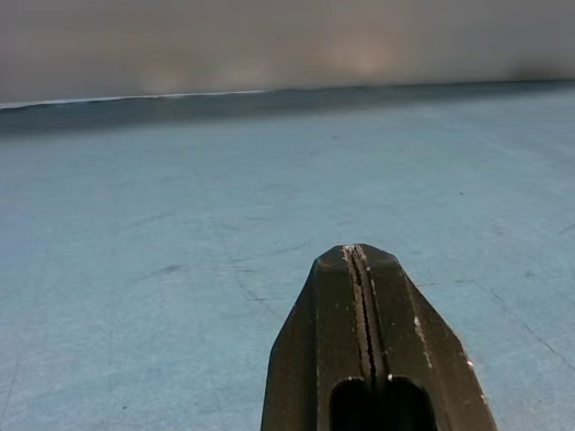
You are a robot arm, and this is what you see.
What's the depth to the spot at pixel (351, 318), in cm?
The depth is 7.3cm.
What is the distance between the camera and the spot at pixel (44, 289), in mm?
303mm from the camera.
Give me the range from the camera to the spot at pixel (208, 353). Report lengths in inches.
Approximately 9.9in.
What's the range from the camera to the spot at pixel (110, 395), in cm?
Depth: 23.0cm.
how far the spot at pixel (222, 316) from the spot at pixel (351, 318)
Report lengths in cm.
I get 21.4cm.
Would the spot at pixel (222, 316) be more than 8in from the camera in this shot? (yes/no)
Yes
